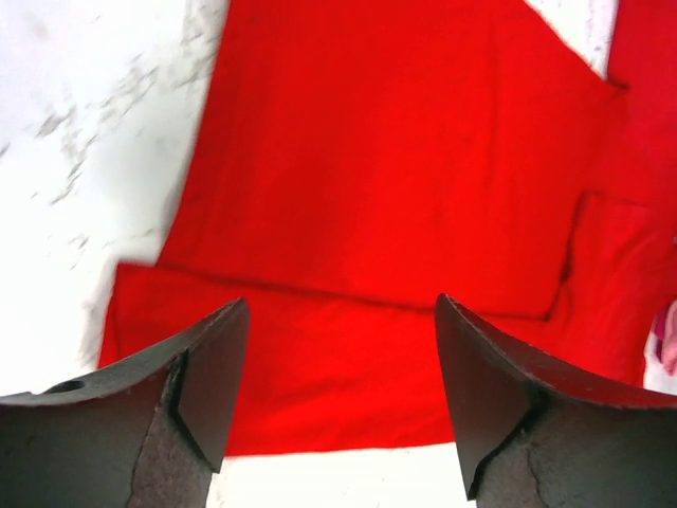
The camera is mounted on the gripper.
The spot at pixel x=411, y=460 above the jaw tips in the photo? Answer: no
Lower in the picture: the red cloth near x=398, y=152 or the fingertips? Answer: the fingertips
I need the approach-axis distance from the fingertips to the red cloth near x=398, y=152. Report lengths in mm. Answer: 152 mm
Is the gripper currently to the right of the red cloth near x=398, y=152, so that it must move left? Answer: no
